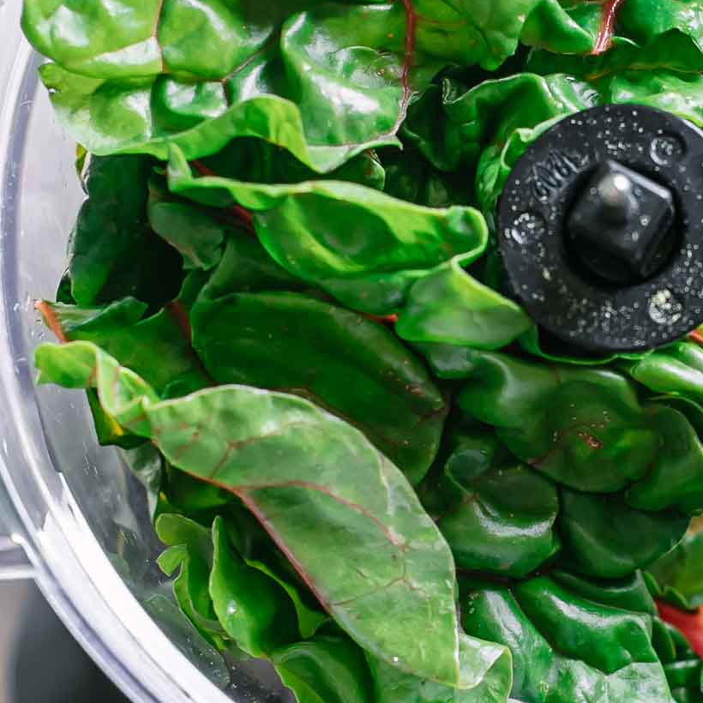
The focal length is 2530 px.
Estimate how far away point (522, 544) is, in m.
0.405
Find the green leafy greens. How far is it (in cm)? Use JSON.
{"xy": [381, 293], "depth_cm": 37.8}
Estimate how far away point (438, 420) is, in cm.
39.7
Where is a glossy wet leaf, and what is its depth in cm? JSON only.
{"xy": [303, 500], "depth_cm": 37.6}
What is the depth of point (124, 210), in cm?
40.4
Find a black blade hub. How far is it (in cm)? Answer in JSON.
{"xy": [642, 233], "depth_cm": 36.0}
